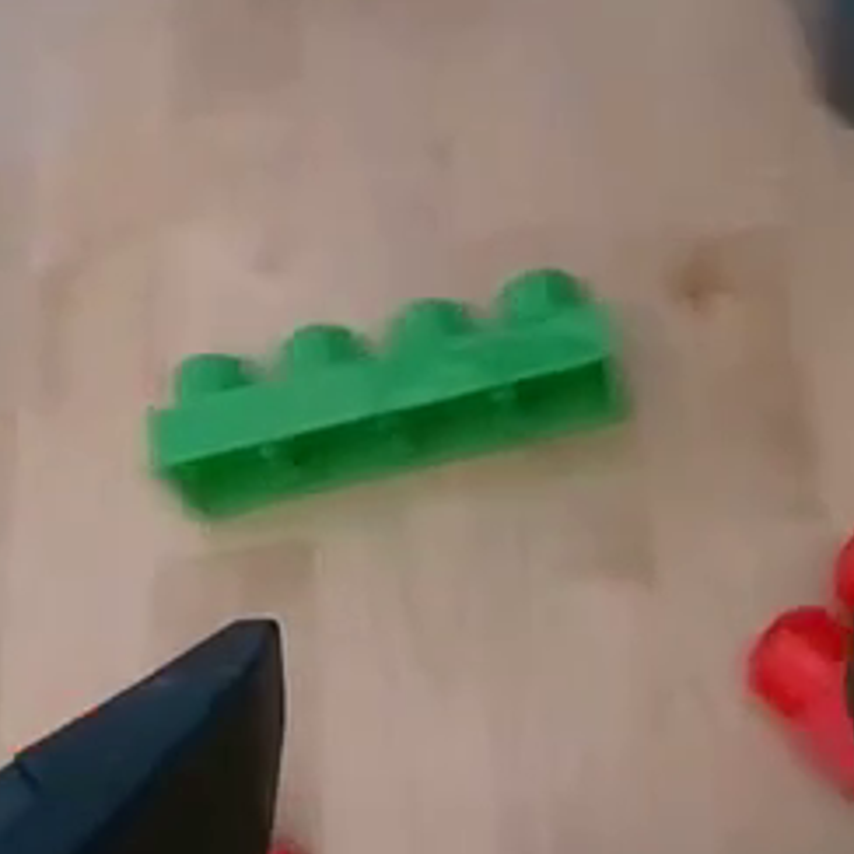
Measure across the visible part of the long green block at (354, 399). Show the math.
Real size ≈ 12.6 cm
Edge pixels: (149, 449), (615, 336)
Size in pixels = √((615 - 149)² + (449 - 336)²) = 480 px
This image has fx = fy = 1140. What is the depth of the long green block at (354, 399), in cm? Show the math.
Distance from the camera = focal length · real size / size in pixels = 1140 · 12.6 / 480 = 29.9 cm
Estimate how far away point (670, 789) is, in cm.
28.0
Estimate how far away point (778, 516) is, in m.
0.30
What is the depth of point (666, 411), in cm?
31.4
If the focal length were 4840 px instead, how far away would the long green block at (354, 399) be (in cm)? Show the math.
Distance from the camera = focal length · real size / size in pixels = 4840 · 12.6 / 480 = 127.0 cm
